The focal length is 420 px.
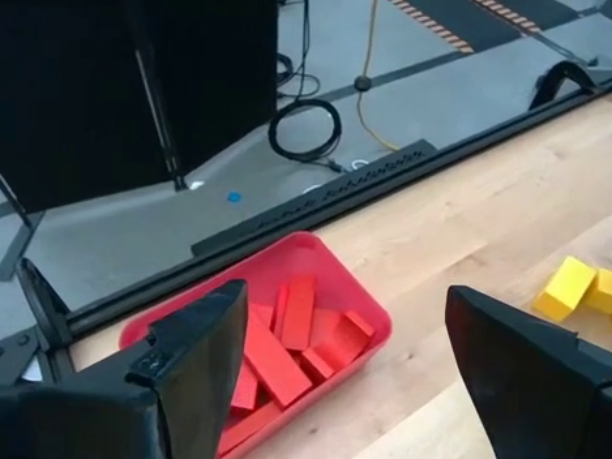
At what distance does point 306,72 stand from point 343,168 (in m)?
0.71

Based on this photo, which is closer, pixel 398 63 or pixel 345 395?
pixel 345 395

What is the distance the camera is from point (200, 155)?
1.63 metres

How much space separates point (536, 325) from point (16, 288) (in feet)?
5.22

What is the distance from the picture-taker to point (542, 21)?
252.7 centimetres

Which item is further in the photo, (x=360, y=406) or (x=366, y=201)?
(x=366, y=201)

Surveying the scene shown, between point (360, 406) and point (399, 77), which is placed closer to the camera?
point (360, 406)

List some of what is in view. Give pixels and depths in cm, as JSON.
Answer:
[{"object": "red tray", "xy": [342, 275], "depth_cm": 36.4}]

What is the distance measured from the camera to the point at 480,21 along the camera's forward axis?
248.9 cm

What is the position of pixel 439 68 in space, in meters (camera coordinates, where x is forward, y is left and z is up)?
(2.171, -0.687, 0.830)

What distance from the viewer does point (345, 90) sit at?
202.8 cm

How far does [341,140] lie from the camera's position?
70.94 inches

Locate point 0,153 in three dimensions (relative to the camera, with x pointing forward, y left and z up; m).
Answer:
(1.296, 0.932, 0.233)

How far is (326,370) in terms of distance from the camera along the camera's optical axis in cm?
33.7

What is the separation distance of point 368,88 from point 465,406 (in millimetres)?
1364

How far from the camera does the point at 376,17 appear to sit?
8.155ft

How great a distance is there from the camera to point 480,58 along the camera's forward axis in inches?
88.45

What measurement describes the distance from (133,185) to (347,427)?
1435 mm
